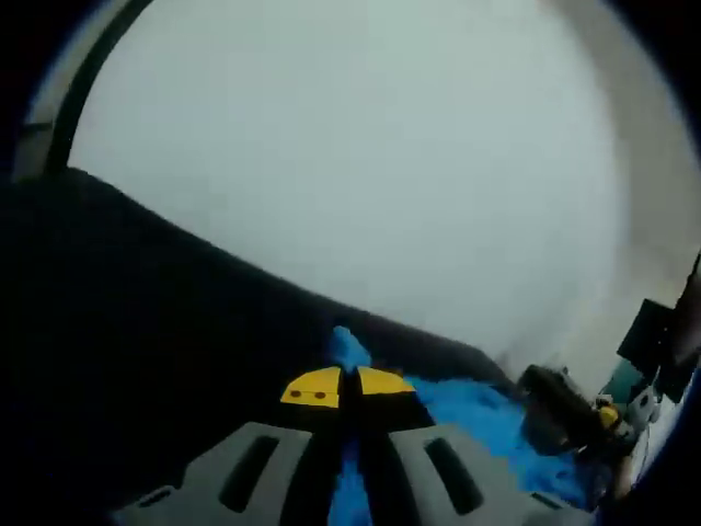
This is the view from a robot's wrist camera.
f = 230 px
Input: What depth would a depth sensor at the camera report for the spot at pixel (436, 301) (meters)? Roughly is fine. Just the number.
Output: 0.49
Input: What distance is there between the spot at pixel (302, 136) and the spot at pixel (219, 231) (meters)? Roughly is fine. Just the number.
Output: 0.19
Input: Distance of the spot at pixel (389, 297) from the lens (meters)? Roughly is fine. Just the number.
Output: 0.45
Input: Checking: how far is the spot at pixel (552, 284) from my camera right now (meters)? Roughly is fine. Just the number.
Output: 0.61
Input: Compute the norm of the vector from the spot at pixel (552, 284) to the spot at pixel (294, 147). Answer in meters. Roughly is fine. Just the number.
Output: 0.89
Input: Find the depth of the spot at pixel (219, 231). Answer in meters. Roughly is fine. Just the number.
Output: 0.32
